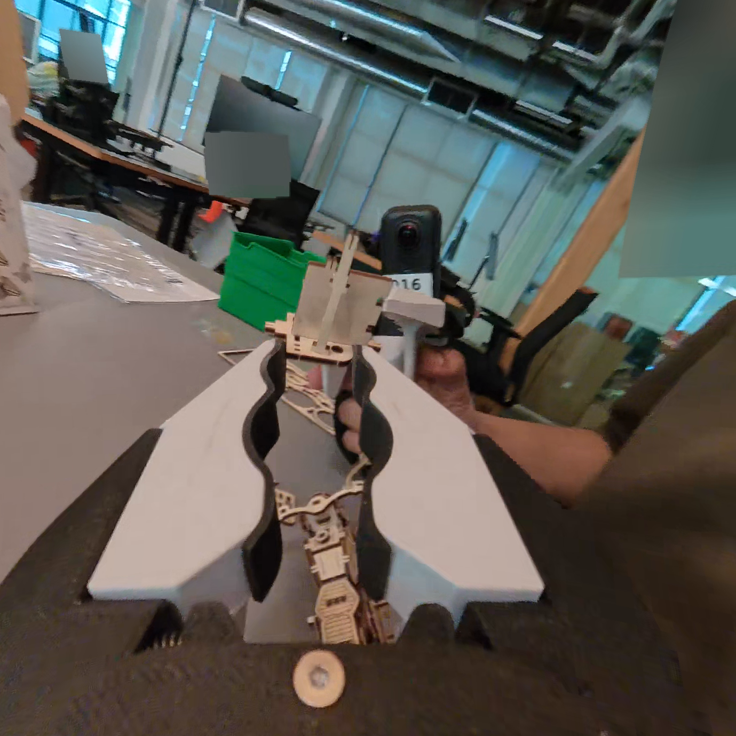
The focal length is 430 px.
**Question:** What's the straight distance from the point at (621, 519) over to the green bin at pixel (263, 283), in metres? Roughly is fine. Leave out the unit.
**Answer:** 0.44

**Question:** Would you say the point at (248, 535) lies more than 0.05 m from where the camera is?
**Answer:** Yes.

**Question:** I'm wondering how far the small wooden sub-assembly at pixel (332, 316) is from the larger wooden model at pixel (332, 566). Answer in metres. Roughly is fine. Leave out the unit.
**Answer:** 0.12

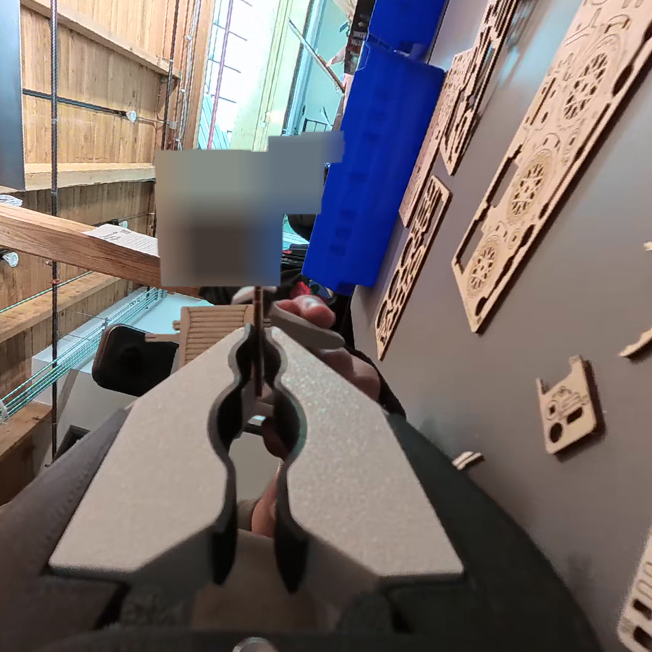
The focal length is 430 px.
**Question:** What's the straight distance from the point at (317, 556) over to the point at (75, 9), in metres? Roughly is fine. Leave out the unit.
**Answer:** 4.79

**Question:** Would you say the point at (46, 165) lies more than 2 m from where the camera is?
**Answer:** Yes.

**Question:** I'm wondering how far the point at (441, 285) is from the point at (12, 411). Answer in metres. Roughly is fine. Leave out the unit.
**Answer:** 4.04

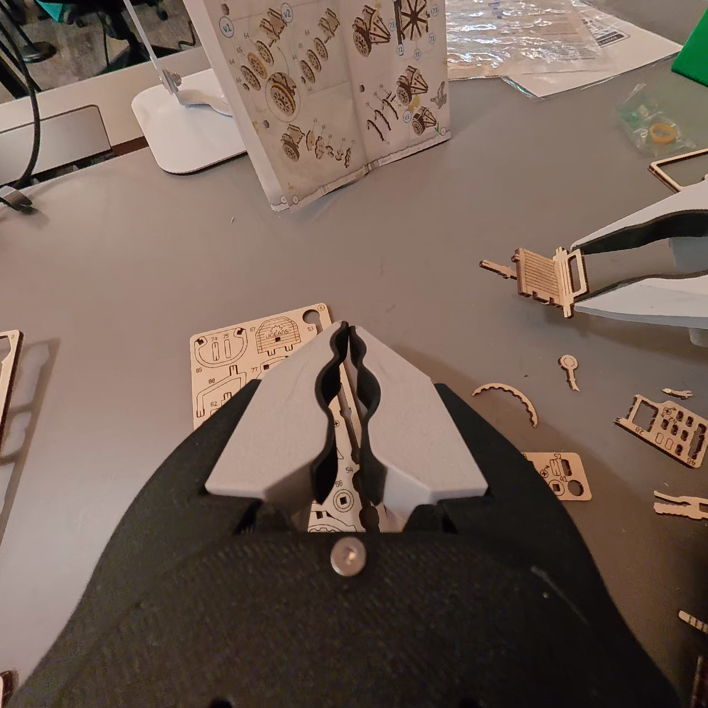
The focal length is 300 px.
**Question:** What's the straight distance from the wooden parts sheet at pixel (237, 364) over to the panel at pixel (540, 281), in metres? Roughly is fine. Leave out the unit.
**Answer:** 0.18

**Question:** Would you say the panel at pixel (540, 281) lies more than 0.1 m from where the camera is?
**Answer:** Yes.

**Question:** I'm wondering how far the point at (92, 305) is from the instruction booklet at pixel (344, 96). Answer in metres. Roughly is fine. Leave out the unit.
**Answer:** 0.23

